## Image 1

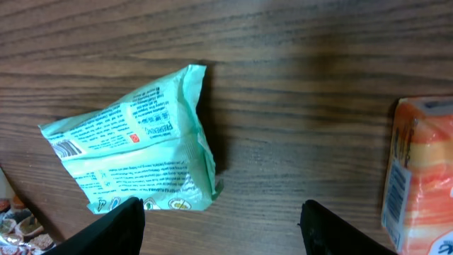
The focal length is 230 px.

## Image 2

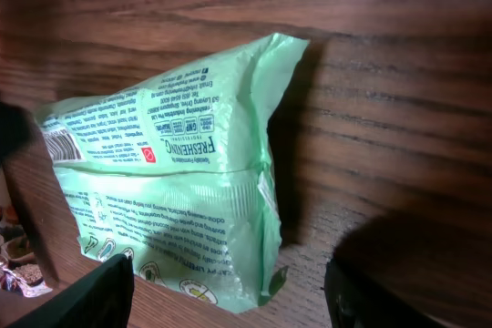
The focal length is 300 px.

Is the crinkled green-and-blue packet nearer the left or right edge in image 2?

left

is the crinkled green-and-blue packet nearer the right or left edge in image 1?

left

